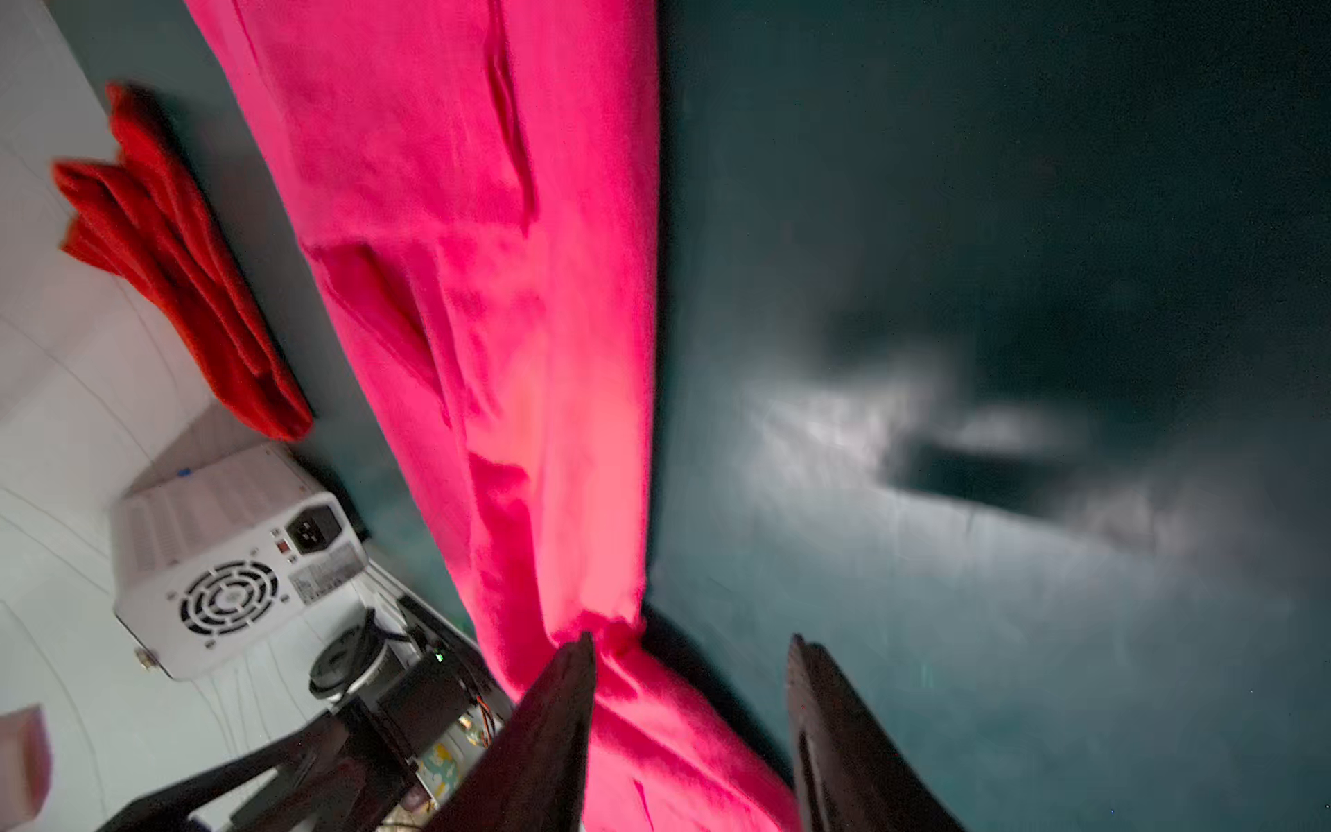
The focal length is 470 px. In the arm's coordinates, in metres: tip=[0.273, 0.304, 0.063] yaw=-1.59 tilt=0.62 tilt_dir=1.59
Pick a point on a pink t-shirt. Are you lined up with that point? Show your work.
Pink t-shirt: at (468, 288)
Where the gripper would land, going straight down: (784, 522)
Error right in the image: about -0.113 m
Error up in the image: about 0.050 m
Image right, in the arm's axes = (cos(yaw), sin(yaw)) = (cos(-1.59), sin(-1.59)) = (-0.019, -1.000)
Image up, in the arm's axes = (-sin(yaw), cos(yaw)) = (1.000, -0.019)
Move = error right * image right + error up * image up = -0.113 * (-0.019, -1.000) + 0.050 * (1.000, -0.019) = (0.052, 0.112) m
New position = tip + move = (0.273, 0.304) + (0.052, 0.112) = (0.325, 0.416) m
Distance to move = sqrt(0.052^2 + 0.112^2) = 0.123 m
Lined up (within 0.02 m)? 0.123 >= 0.02, so no
